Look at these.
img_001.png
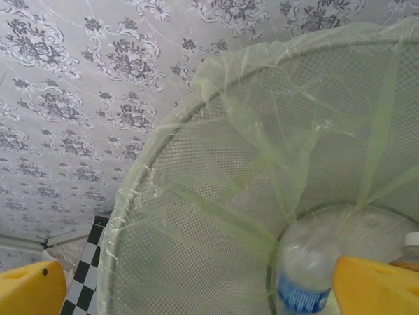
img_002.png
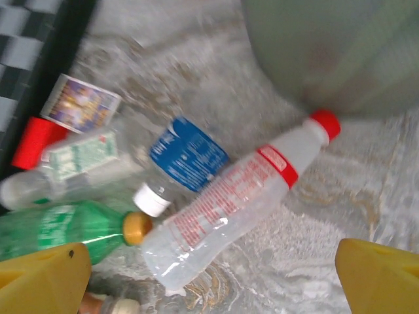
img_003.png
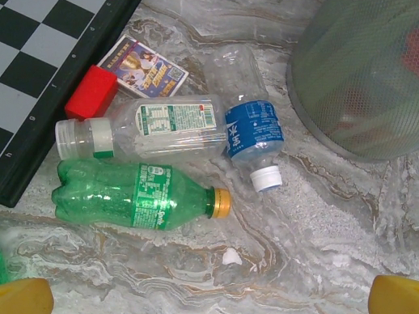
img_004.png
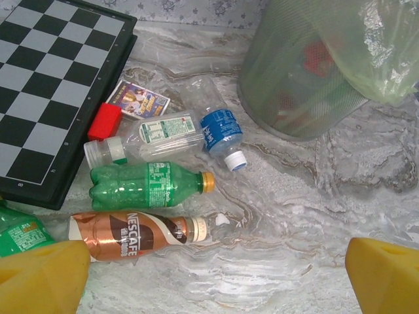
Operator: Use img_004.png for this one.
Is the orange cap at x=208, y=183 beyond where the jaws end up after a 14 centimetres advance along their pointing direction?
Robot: yes
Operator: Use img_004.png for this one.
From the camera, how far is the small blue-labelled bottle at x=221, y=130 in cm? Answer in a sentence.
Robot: The small blue-labelled bottle at x=221, y=130 is at a depth of 38.0 centimetres.
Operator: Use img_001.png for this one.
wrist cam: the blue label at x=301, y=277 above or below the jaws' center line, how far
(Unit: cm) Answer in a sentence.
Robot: The up/down offset of the blue label at x=301, y=277 from the tool axis, in the gripper frame, is 19.6 centimetres down.
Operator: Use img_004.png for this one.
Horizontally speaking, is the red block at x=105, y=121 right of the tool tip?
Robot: no
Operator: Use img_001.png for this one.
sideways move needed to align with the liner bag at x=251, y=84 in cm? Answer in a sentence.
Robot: The TCP must translate sideways to align with the liner bag at x=251, y=84, by 3.8 centimetres right.
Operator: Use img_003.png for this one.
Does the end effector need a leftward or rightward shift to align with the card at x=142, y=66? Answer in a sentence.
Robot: Relative to the end effector, the card at x=142, y=66 falls on the left.
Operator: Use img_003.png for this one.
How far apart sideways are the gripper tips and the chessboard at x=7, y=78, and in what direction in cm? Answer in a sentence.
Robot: To be in line with the chessboard at x=7, y=78, the fingertips should slide 19.1 centimetres left.
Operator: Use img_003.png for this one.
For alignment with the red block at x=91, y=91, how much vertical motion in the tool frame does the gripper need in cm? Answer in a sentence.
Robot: In the eye-in-hand camera, the up/down gap between the gripper's aim and the red block at x=91, y=91 is 0.9 centimetres up.
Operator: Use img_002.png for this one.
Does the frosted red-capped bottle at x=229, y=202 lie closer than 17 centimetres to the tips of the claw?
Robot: yes
